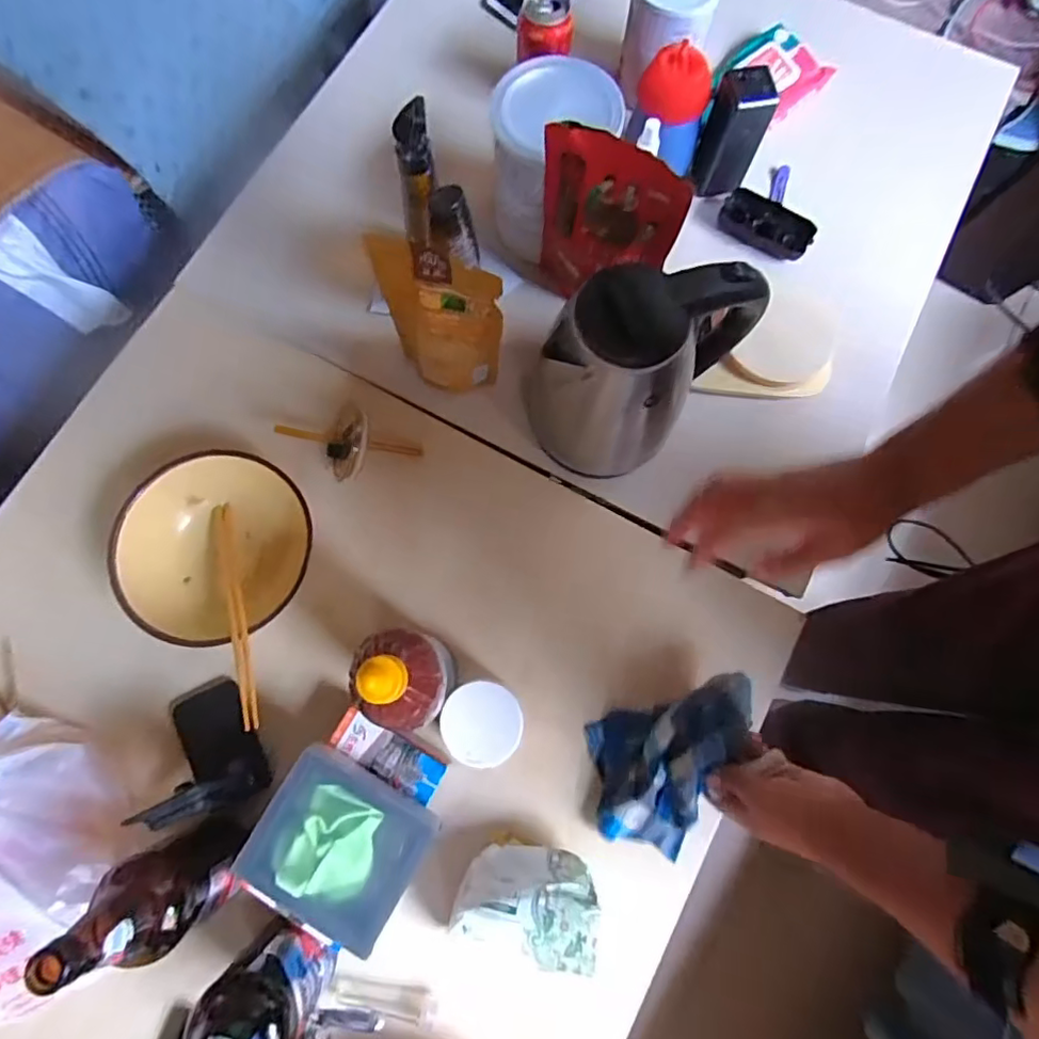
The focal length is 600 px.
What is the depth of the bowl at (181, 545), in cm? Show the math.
Endpoints: (107, 551), (311, 551)
True size ≈ 19.8 cm
Size in pixels = 311 - 107 = 204 px
Depth = focal length * true size / size in pixels = 600 * 19.8 / 204 = 58.2 cm
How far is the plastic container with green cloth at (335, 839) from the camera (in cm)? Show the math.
Endpoints: (379, 779), (292, 923)
True size ≈ 13.9 cm
Size in pixels = sqrt((379 - 292)^2 + (923 - 779)^2) = 168 px
Depth = focal length * true size / size in pixels = 600 * 13.9 / 168 = 49.6 cm
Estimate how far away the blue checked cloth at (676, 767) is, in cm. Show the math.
Endpoints: (743, 673), (604, 837)
True size ≈ 19.8 cm
Size in pixels = sqrt((743 - 604)^2 + (837 - 673)^2) = 215 px
Depth = focal length * true size / size in pixels = 600 * 19.8 / 215 = 55.3 cm
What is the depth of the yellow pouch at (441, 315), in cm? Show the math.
Endpoints: (397, 233), (457, 392)
True size ≈ 16.9 cm
Size in pixels = sqrt((457 - 397)^2 + (392 - 233)^2) = 170 px
Depth = focal length * true size / size in pixels = 600 * 16.9 / 170 = 59.6 cm
